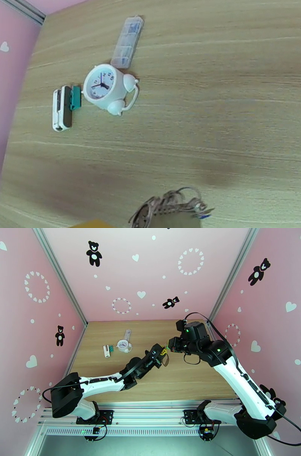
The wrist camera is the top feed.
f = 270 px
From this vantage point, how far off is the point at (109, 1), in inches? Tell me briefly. The estimated depth of the point at (109, 1) from the camera is 26.2 inches.
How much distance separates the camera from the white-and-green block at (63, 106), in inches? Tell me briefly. From where the picture was taken, the white-and-green block at (63, 106) is about 22.6 inches away.
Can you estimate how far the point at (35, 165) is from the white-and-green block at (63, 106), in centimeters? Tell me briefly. The distance from the white-and-green block at (63, 106) to the point at (35, 165) is 17.0 centimeters.
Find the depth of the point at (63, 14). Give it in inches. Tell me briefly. From where the picture was taken, the point at (63, 14) is about 29.8 inches away.
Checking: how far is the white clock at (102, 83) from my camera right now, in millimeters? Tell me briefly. The white clock at (102, 83) sits 531 millimeters from the camera.
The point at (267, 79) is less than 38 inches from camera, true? yes
